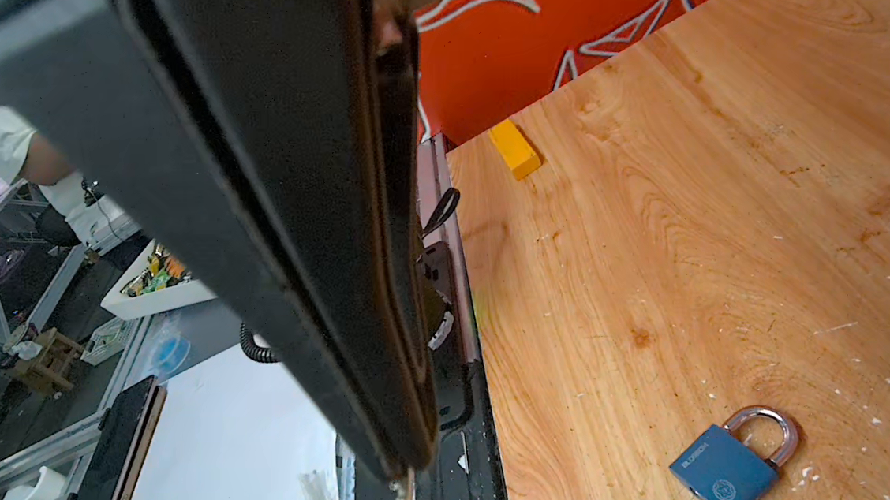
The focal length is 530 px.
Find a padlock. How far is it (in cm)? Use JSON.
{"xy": [727, 471], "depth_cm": 27.9}
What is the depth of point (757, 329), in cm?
32.9
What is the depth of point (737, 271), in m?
0.359
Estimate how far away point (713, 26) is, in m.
0.532
